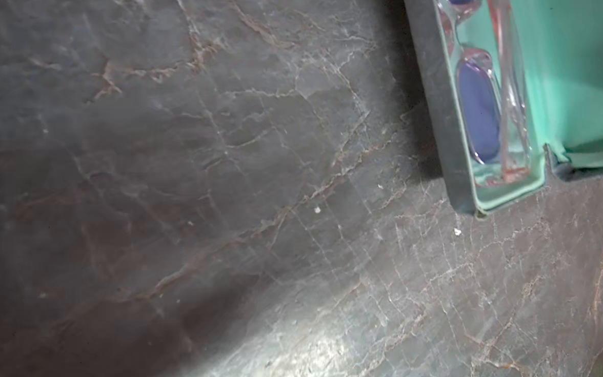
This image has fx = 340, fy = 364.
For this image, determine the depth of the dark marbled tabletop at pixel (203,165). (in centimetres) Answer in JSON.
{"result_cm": 14.9}
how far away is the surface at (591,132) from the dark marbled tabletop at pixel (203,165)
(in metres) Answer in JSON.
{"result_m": 0.194}
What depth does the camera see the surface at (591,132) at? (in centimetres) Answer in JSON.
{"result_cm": 16.3}
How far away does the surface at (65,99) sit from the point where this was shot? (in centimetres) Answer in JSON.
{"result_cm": 13.5}
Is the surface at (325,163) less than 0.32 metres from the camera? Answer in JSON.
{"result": true}
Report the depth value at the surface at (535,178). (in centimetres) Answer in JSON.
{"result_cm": 17.3}
